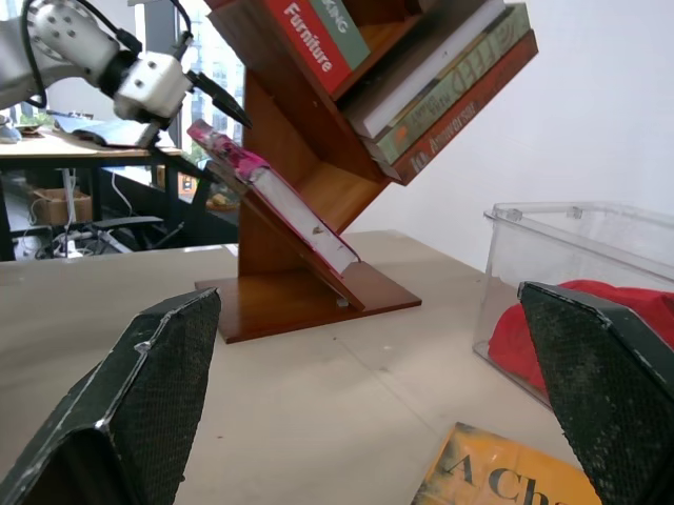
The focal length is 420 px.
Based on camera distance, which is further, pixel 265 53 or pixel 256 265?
pixel 256 265

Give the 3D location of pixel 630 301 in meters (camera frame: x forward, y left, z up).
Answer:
(0.337, -0.247, -0.040)

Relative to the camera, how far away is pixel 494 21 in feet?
1.478

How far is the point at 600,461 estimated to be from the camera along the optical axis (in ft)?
0.235

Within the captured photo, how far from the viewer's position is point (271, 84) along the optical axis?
529 mm

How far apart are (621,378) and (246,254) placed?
0.598m

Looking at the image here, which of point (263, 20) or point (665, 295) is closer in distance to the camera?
point (665, 295)

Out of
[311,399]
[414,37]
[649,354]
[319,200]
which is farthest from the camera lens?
[319,200]

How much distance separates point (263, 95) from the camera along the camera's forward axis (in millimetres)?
572

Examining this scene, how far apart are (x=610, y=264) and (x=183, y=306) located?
36.9cm

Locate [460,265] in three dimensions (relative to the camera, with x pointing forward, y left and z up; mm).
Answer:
(769, -241, -23)

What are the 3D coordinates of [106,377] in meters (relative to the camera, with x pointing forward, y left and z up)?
(0.062, 0.034, -0.019)

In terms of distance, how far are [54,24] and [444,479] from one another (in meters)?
0.517

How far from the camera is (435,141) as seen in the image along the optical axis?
1.553ft

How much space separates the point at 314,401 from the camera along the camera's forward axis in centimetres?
39.6

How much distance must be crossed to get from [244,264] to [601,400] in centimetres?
59.7

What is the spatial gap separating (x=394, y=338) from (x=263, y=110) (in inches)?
14.04

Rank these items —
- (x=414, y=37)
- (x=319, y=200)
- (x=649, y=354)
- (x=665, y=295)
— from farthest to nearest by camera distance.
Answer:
(x=319, y=200), (x=414, y=37), (x=665, y=295), (x=649, y=354)

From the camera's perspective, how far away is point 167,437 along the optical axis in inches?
2.78

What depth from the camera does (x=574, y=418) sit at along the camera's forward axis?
0.260 ft

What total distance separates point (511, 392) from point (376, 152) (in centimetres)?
29.5

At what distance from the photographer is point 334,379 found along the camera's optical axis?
43.0 centimetres

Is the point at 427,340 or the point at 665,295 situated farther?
the point at 427,340
